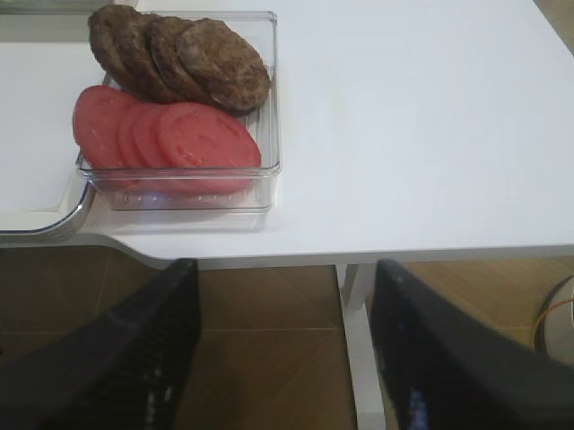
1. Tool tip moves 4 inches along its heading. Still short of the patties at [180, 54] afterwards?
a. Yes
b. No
a
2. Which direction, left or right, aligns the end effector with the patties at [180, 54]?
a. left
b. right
a
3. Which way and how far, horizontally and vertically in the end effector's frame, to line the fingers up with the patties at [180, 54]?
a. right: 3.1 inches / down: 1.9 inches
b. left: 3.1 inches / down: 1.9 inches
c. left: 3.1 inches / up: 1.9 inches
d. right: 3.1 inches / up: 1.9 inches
c
